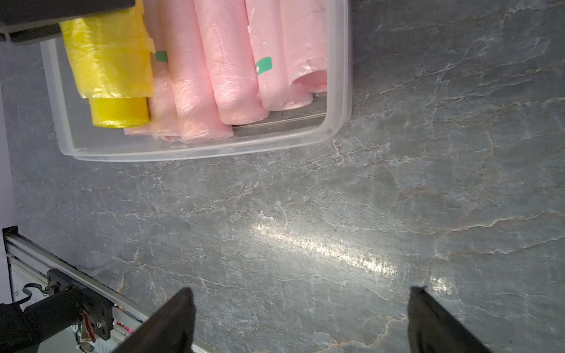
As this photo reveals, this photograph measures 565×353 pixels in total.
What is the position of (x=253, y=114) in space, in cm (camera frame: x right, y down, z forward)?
(-2.5, -5.4, 21.9)

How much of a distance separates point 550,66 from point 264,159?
0.237m

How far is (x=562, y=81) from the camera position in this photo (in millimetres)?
146

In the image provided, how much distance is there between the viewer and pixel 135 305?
0.418 meters

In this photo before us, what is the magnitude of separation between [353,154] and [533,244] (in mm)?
146

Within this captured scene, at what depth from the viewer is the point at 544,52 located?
148 mm

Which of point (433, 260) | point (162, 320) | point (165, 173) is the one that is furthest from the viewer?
point (165, 173)

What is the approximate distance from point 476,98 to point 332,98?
0.128m

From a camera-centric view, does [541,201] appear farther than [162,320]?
Yes

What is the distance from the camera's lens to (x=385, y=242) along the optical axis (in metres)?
0.215

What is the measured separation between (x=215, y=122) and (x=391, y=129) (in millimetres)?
163

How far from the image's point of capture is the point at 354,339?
24.4cm

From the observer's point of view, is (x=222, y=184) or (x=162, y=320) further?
(x=222, y=184)

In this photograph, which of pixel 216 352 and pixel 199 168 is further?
pixel 216 352

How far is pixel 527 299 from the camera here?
0.568 ft

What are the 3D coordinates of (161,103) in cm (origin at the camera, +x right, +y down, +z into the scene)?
(-12.2, -7.0, 25.1)

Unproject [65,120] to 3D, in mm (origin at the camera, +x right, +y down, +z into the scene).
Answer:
(-211, -52, 247)

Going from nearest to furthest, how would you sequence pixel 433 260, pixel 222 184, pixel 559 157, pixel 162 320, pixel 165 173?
pixel 162 320 → pixel 559 157 → pixel 433 260 → pixel 222 184 → pixel 165 173

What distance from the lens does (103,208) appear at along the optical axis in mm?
416

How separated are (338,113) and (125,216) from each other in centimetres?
38.9

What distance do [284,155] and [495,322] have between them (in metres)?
0.224

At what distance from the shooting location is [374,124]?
20.5cm

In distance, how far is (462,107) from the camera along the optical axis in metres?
0.174
